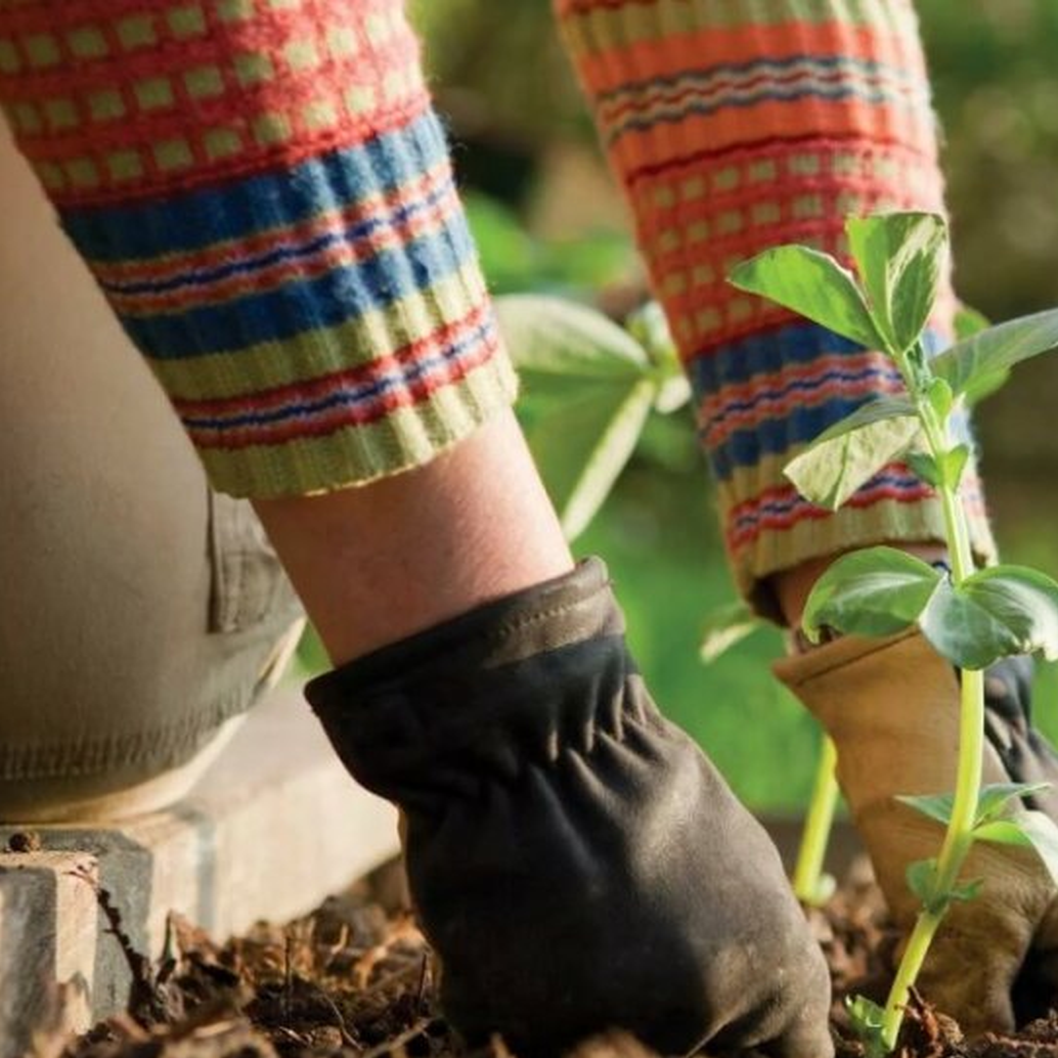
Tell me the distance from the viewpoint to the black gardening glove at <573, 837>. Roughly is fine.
Around 78 centimetres.
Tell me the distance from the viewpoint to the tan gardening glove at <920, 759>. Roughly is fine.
Around 90 centimetres.
